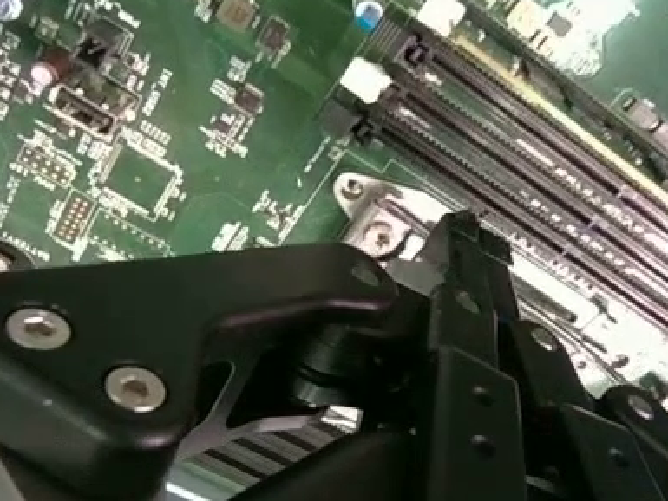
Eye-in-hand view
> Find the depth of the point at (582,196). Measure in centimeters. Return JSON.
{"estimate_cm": 16.9}
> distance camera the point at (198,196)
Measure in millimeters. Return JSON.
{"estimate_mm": 182}
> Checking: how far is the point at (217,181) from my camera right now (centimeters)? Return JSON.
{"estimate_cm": 17.9}
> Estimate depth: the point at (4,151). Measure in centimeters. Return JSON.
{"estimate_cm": 18.1}
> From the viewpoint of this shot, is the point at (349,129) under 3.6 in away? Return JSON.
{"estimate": false}
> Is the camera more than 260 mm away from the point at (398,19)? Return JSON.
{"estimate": false}
